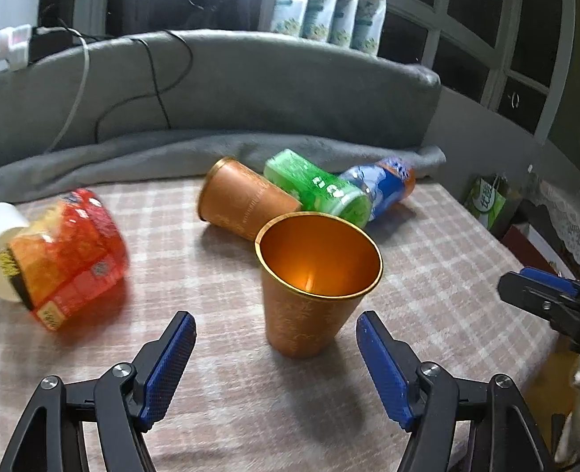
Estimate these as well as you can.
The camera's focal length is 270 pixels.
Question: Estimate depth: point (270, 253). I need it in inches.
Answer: 6 inches from the camera.

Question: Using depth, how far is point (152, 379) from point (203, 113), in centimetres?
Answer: Around 36 centimetres.

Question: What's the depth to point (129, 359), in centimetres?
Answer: Looks like 15 centimetres.

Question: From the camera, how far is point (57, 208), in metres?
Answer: 0.14 metres, roughly.

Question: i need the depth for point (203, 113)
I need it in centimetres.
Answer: Close to 34 centimetres.

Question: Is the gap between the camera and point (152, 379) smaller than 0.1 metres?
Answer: yes

